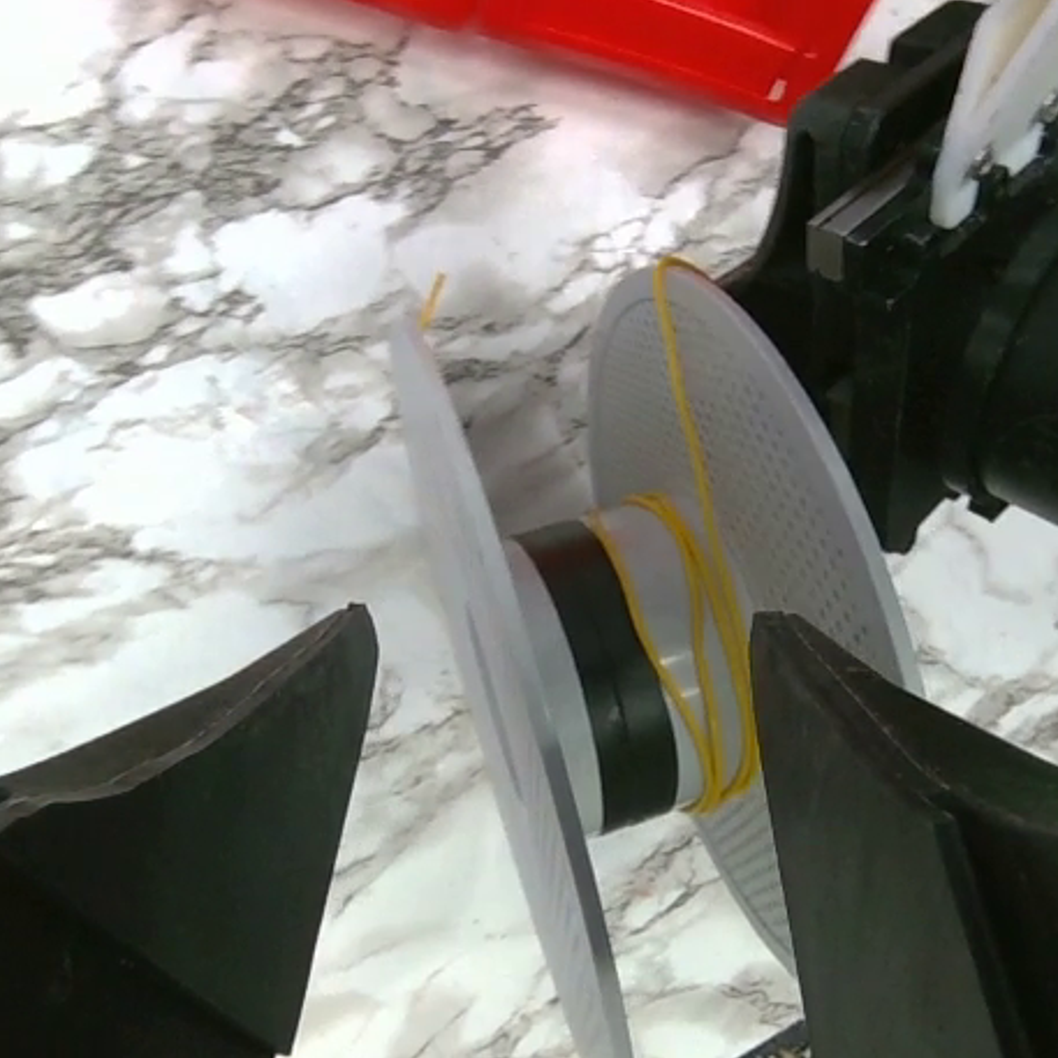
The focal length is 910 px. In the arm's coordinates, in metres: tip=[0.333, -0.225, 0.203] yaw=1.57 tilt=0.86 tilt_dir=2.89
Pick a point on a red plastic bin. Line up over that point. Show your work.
Red plastic bin: pixel (744, 31)
Where the gripper would land: (510, 595)
Gap right in the picture ≈ 0.093 m
Gap up in the picture ≈ 0.173 m
Picture right, in the arm's axes = (cos(yaw), sin(yaw)) = (cos(1.57), sin(1.57)) = (0.001, 1.000)
Picture up, in the arm's axes = (-sin(yaw), cos(yaw)) = (-1.000, 0.001)
Move = gap right * picture right + gap up * picture up = 0.093 * (0.001, 1.000) + 0.173 * (-1.000, 0.001) = (-0.173, 0.093) m
New position = tip + move = (0.333, -0.225) + (-0.173, 0.093) = (0.160, -0.132) m
Length of the move = sqrt((-0.173)^2 + 0.093^2) = 0.196 m
Lined up already (within 0.02 m)? 0.196 >= 0.02, so no
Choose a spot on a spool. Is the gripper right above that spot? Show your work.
Spool: pixel (593, 755)
Where the gripper would land: (510, 595)
Gap right in the picture ≈ 0.018 m
Gap up in the picture ≈ -0.036 m
Picture right, in the arm's axes = (cos(yaw), sin(yaw)) = (cos(1.57), sin(1.57)) = (0.001, 1.000)
Picture up, in the arm's axes = (-sin(yaw), cos(yaw)) = (-1.000, 0.001)
Move = gap right * picture right + gap up * picture up = 0.018 * (0.001, 1.000) + (-0.036) * (-1.000, 0.001) = (0.036, 0.018) m
New position = tip + move = (0.333, -0.225) + (0.036, 0.018) = (0.369, -0.207) m
Length of the move = sqrt(0.036^2 + 0.018^2) = 0.040 m
Lined up (within 0.02 m)? 0.040 >= 0.02, so no
